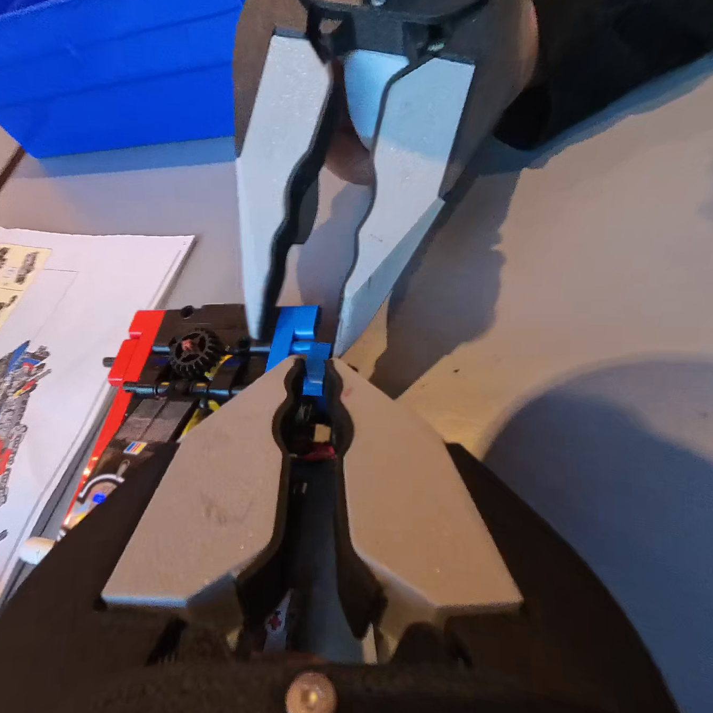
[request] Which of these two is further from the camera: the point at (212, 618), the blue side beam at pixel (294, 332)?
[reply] The blue side beam at pixel (294, 332)
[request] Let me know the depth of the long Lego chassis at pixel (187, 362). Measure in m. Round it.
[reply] 0.16 meters
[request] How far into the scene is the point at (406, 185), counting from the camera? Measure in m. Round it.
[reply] 0.15 meters
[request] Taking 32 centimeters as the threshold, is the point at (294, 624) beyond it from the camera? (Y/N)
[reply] N
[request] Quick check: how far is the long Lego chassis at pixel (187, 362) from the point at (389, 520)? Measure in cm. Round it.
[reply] 11 centimeters
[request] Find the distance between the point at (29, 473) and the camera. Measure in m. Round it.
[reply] 0.20 meters
